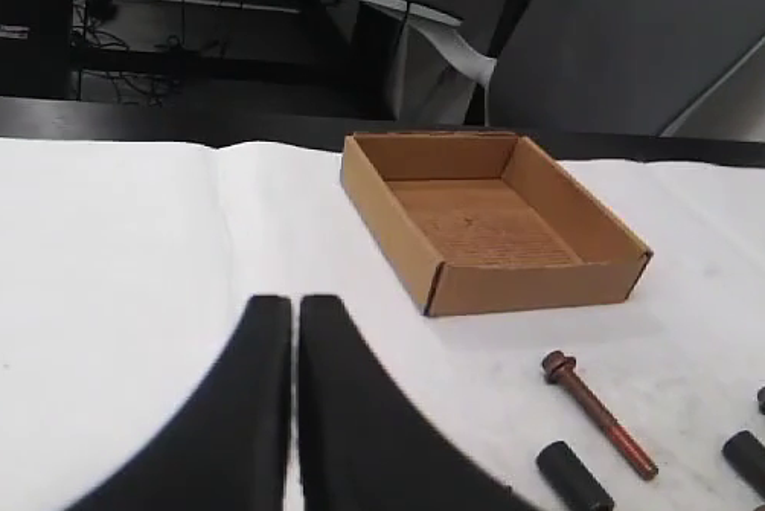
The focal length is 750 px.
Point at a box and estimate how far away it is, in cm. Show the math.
Position in the image: (534, 276)
Opposite edges: (365, 225), (620, 220)
Apparent size = sqrt((620 - 365)^2 + (225 - 220)^2) = 255 px
Actual size: about 16.7 cm
Distance from the camera = focal length * actual size / apparent size = 750 * 16.7 / 255 = 49.1 cm
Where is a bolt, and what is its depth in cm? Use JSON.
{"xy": [598, 414], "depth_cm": 38.7}
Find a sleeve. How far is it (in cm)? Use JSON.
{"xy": [573, 481], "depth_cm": 33.9}
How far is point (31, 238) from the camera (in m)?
0.446
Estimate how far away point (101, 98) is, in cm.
212.6
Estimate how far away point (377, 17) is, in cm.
227.4
